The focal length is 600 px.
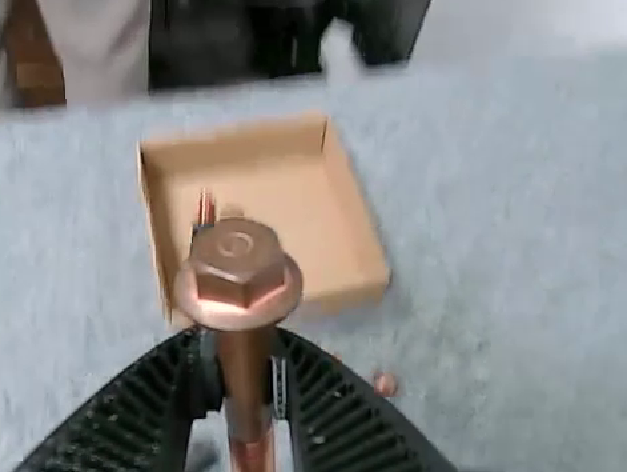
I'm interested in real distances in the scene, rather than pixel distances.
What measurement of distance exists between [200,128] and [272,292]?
0.463 meters

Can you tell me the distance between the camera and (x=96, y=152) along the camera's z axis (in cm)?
53.2

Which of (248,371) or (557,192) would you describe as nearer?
(248,371)

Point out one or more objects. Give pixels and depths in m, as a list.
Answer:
- copper bolt (240, 290): 0.107 m

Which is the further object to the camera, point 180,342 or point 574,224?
point 574,224

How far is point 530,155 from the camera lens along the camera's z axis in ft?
1.858

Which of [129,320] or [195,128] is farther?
[195,128]

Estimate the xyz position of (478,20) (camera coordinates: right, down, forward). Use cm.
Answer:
(29.1, -38.1, 111.0)

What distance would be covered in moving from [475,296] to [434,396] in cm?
9.2

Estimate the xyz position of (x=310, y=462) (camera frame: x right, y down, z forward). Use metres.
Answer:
(0.000, 0.035, 0.095)

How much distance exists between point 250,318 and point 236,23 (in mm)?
1618

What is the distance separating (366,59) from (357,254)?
3.479ft

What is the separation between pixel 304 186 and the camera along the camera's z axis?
0.525 m

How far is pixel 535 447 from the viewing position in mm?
409

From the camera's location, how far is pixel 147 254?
1.563 feet

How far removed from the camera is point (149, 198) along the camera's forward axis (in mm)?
481

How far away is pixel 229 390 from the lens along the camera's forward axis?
0.126 m

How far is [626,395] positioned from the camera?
0.437 m
